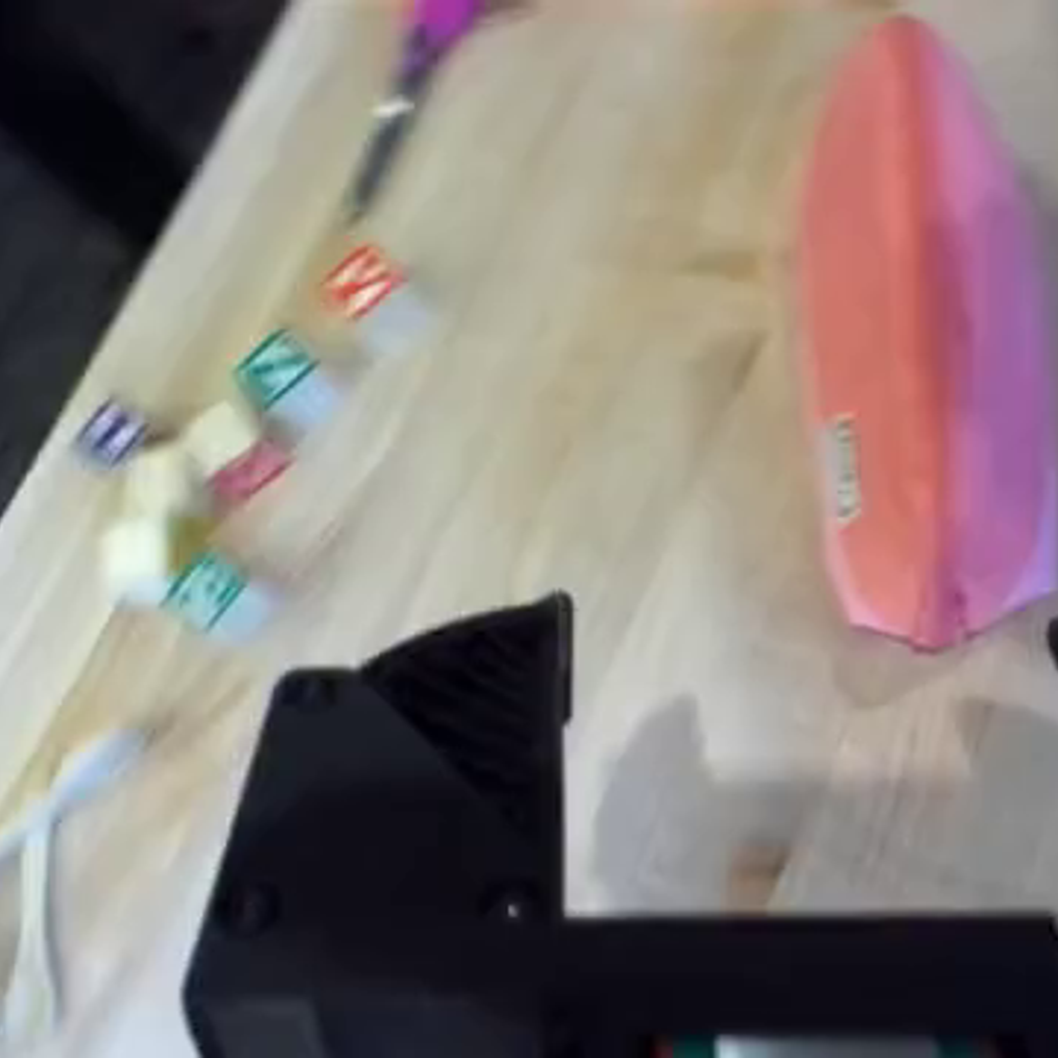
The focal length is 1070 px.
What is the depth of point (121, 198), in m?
1.483
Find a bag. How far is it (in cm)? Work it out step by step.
Location: (924, 339)
Edge pixels: (806, 343), (1043, 321)
Apparent size = sqrt((1043 - 806)^2 + (343 - 321)^2) = 238 px
Real size: about 7.9 cm
Depth = focal length * real size / apparent size = 1070 * 7.9 / 238 = 35.5 cm
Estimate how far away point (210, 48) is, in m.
1.841
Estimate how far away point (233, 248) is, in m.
0.542
